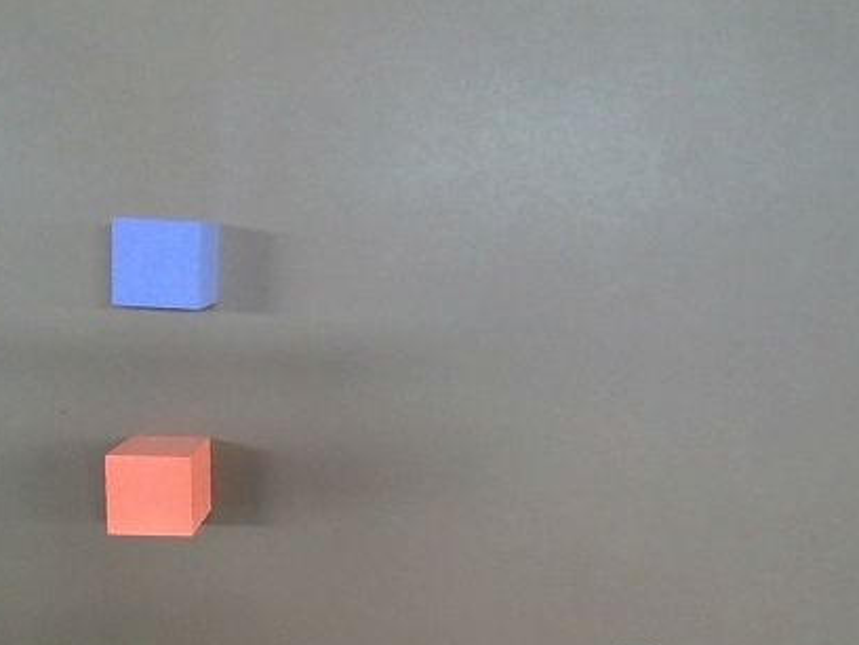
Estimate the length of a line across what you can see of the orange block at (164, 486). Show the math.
Physical span ≈ 7.3 cm
Endpoints: (106, 486), (209, 486)
Span in pixels = 209 - 106 = 103 px
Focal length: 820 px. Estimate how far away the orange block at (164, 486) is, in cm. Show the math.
Depth = focal length * physical span / span in pixels = 820 * 7.3 / 103 = 58.1 cm
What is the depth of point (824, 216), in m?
0.623
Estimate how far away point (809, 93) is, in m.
0.607
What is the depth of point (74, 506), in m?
0.647
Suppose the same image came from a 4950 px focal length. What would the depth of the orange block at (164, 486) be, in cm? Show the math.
Depth = focal length * physical span / span in pixels = 4950 * 7.3 / 103 = 350.8 cm
